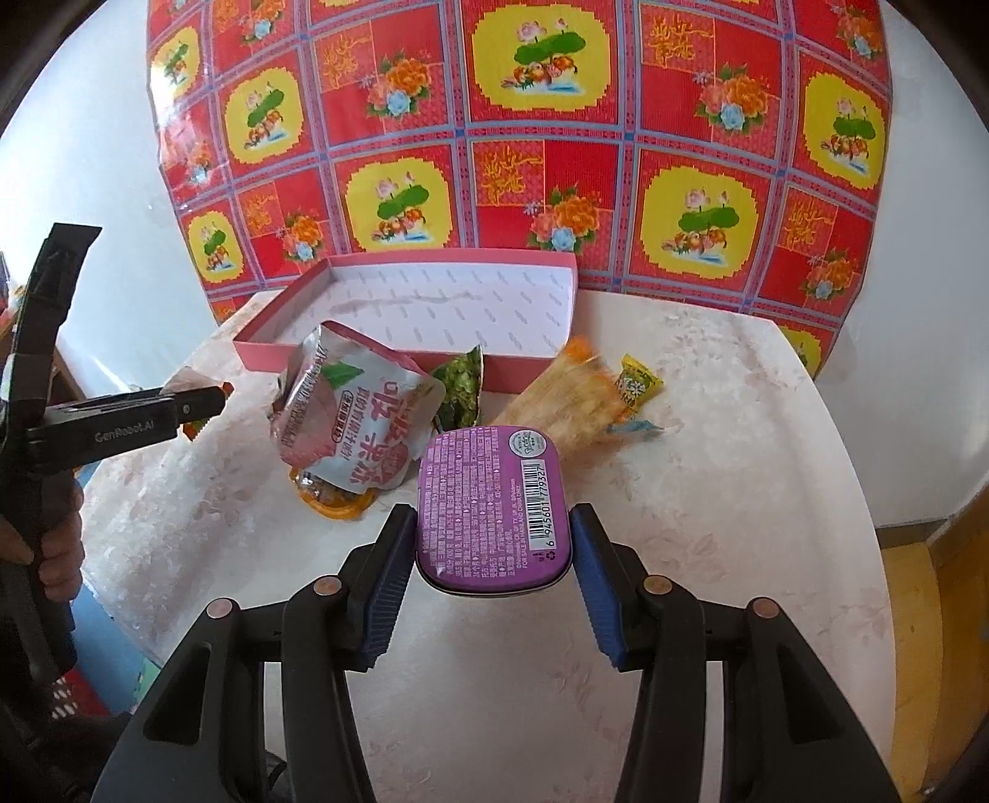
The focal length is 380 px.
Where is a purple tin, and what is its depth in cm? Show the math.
Position in the image: (492, 506)
Endpoints: (418, 510), (566, 510)
Span in the image = 566 - 418 = 148 px
True span ≈ 4.5 cm
Depth = focal length · true span / span in the image = 380 · 4.5 / 148 = 11.6 cm
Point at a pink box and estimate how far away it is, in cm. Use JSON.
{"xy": [431, 305], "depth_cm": 33.6}
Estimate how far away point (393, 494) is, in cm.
19.7
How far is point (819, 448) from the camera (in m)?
0.185
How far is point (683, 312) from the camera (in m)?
0.316
